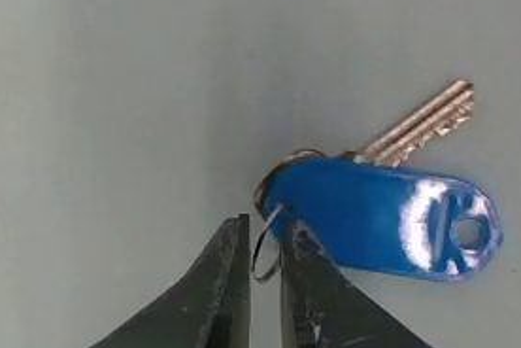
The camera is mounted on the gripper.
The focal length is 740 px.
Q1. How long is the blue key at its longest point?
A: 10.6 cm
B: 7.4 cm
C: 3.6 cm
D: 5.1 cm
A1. D

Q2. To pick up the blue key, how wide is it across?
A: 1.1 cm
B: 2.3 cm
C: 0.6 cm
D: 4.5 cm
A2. B

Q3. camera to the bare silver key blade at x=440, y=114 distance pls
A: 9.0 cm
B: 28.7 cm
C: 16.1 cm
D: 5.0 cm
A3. C

